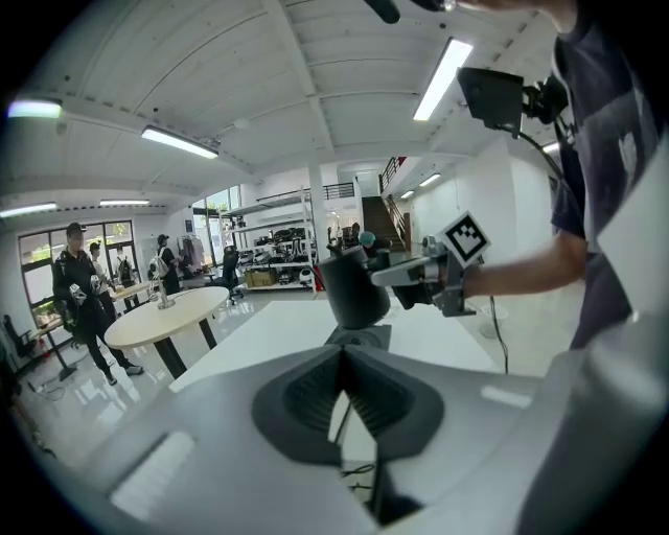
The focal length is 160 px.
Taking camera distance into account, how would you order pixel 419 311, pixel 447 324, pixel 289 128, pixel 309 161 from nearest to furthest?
pixel 447 324, pixel 419 311, pixel 289 128, pixel 309 161

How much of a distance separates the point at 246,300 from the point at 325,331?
3048 mm

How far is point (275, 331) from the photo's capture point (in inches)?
20.38

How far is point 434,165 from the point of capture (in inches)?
138.28

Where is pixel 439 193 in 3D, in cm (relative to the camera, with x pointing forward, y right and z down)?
(424.0, 323.8, -233.6)

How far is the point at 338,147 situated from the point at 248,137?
168.7 centimetres

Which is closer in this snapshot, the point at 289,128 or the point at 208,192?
the point at 289,128

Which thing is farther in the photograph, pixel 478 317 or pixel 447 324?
pixel 478 317

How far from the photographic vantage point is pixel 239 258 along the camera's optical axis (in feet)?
10.290

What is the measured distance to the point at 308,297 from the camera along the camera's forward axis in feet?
9.082

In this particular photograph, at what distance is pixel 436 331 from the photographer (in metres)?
0.417

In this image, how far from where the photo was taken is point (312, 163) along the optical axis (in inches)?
112.71

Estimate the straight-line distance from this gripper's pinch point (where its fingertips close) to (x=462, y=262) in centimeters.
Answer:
19.2

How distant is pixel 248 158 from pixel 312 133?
144.9cm

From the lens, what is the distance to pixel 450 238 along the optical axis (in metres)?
0.192

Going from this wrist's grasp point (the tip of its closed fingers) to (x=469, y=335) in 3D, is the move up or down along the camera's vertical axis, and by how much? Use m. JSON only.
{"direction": "down", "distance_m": 0.147}

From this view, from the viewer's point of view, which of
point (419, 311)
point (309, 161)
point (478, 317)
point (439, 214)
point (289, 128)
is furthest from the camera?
point (439, 214)

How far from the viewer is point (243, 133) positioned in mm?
1793

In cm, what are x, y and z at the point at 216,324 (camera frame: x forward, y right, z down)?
(204.8, -190.2, 90.7)

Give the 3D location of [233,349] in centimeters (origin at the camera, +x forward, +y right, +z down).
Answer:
(41.6, -33.2, 26.4)

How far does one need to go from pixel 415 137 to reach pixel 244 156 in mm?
3361

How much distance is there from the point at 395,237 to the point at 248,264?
450.2cm

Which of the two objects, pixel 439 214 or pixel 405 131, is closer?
pixel 405 131

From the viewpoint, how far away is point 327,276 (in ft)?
0.964

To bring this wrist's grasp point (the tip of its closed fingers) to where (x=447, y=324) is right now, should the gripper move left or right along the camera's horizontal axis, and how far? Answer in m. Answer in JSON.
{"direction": "right", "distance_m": 0.350}

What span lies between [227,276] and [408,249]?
16.303ft

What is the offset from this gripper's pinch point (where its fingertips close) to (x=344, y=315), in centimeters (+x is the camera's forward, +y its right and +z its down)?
(19.1, 0.5, 4.1)
